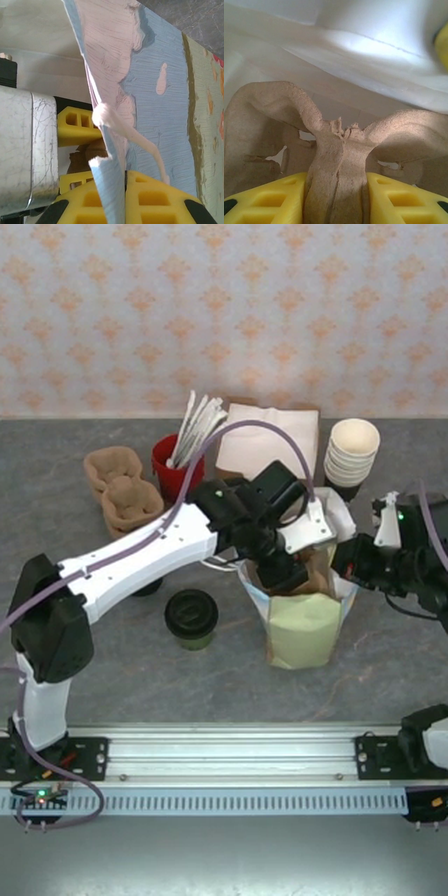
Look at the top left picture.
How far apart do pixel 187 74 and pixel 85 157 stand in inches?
4.67

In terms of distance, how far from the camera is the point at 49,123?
69 millimetres

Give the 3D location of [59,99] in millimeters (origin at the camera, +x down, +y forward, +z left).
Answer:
(-9, 141, 39)

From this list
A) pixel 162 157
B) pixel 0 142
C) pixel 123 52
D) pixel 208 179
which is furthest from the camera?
pixel 208 179

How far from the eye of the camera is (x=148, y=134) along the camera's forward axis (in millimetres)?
117

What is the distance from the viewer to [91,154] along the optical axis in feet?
0.536

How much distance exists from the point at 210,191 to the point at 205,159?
3.4 centimetres

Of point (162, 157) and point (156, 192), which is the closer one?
point (156, 192)

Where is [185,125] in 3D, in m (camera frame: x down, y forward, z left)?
(0.011, 0.149, -0.062)

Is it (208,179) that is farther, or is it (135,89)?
(208,179)

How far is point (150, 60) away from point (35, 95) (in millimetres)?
83

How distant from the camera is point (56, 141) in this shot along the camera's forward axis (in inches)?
2.67

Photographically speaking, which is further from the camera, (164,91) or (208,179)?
(208,179)

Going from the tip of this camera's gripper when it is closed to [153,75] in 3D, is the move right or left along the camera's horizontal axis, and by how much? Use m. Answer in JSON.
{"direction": "right", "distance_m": 0.022}

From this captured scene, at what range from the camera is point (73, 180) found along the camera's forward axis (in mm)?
125

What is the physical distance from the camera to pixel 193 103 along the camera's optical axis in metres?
0.158

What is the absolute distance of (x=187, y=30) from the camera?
296 millimetres

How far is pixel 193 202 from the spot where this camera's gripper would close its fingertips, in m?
0.039

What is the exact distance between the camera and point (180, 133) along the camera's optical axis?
0.469 ft

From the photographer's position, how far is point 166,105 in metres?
0.133

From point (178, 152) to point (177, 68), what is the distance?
6.8 centimetres

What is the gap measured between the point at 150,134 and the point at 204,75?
0.105 m

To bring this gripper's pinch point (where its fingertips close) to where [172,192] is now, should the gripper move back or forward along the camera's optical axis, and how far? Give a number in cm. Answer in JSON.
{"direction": "back", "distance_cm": 2.7}

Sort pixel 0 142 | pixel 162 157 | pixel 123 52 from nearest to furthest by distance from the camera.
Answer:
pixel 0 142
pixel 123 52
pixel 162 157

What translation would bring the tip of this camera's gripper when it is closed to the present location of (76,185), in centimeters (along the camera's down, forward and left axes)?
(1.6, 3.5, 3.2)

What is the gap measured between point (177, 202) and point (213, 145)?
5.81 inches

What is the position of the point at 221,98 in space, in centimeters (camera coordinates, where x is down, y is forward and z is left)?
(-1.6, 20.6, -13.0)
